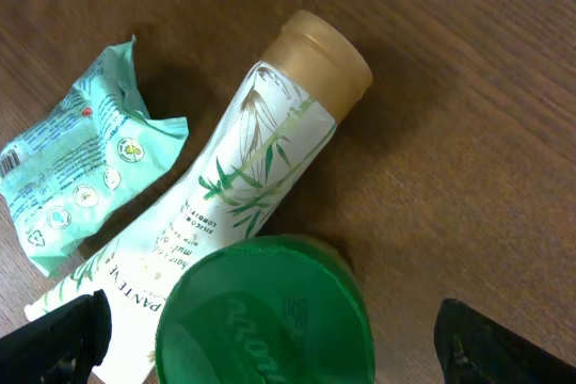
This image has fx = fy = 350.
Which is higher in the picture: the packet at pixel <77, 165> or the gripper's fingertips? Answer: the packet at pixel <77, 165>
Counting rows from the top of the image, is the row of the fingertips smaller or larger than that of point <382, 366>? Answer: smaller
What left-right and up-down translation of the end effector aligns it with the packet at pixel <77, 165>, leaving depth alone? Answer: left by 9.8cm / up by 0.9cm
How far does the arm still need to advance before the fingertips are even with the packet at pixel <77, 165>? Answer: approx. 9.5cm
